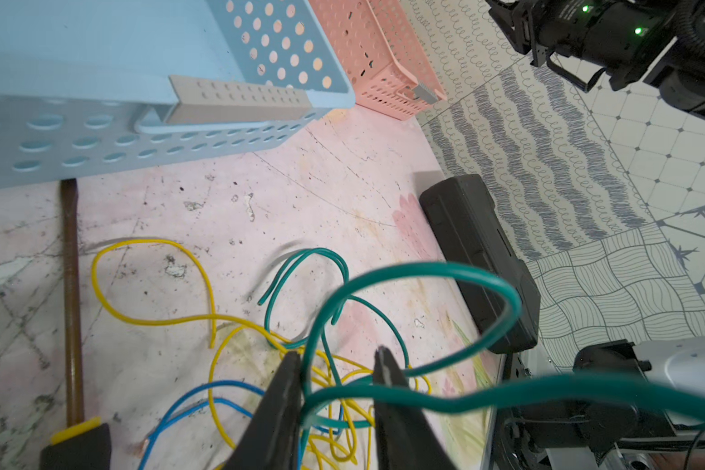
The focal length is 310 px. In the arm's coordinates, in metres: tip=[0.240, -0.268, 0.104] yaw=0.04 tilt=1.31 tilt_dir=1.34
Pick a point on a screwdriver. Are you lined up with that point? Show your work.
Screwdriver: pixel (70, 306)
Spot straight below the gripper: (197, 407)
Offset right in the image ≈ -0.065 m
Offset up in the image ≈ 0.025 m
Image right, in the arm's axes = (cos(yaw), sin(yaw)) = (cos(0.04), sin(0.04)) = (0.999, 0.040)
Image up, in the arm's axes = (-sin(yaw), cos(yaw)) = (-0.040, 0.999)
Move = offset right * image right + offset up * image up = -0.065 * (0.999, 0.040) + 0.025 * (-0.040, 0.999) = (-0.066, 0.022) m
Target = tip + move = (0.240, -0.268) + (-0.066, 0.022) = (0.174, -0.246) m
Length of the move = sqrt((-0.066)^2 + 0.022^2) = 0.070 m
Lined up (within 0.02 m)? 0.070 >= 0.02, so no
